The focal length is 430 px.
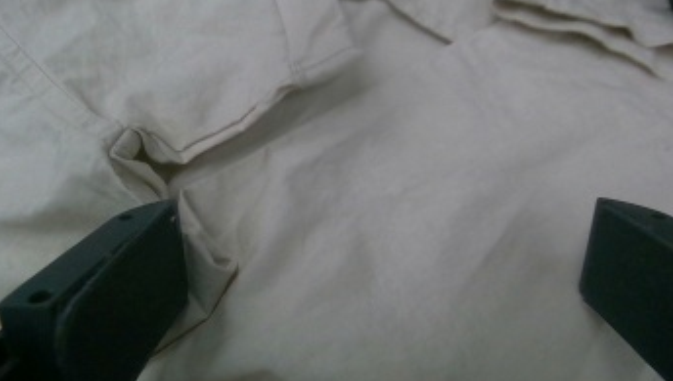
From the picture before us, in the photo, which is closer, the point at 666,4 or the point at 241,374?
the point at 241,374

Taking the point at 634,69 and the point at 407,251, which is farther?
the point at 634,69

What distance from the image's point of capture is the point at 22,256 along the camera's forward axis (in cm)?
8.7

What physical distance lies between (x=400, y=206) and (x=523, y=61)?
0.064 metres

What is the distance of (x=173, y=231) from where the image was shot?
3.25 inches

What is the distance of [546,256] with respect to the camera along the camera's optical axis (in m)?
0.105

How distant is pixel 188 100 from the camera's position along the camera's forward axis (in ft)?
0.411

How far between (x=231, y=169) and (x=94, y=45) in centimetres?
7.3

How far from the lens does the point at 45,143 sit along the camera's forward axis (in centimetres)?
9.6

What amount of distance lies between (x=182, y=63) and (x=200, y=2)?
2.7 cm

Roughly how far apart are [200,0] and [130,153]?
0.075 metres

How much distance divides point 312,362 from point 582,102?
4.19 inches

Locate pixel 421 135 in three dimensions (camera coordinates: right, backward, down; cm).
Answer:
(2.4, -11.9, -1.5)

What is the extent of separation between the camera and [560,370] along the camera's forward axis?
0.309ft

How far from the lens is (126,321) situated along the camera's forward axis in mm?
69

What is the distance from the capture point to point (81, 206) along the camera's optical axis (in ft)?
0.293

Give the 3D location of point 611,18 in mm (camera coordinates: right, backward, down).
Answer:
(87, -133, -55)

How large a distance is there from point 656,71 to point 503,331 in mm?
98

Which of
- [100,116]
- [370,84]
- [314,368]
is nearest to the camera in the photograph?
[314,368]

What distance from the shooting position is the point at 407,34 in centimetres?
13.5

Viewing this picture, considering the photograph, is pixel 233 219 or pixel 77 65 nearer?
pixel 233 219

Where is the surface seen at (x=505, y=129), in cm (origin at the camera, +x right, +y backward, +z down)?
(4.8, -12.0, -1.7)

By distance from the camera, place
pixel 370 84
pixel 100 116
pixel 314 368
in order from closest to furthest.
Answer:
pixel 314 368 < pixel 100 116 < pixel 370 84
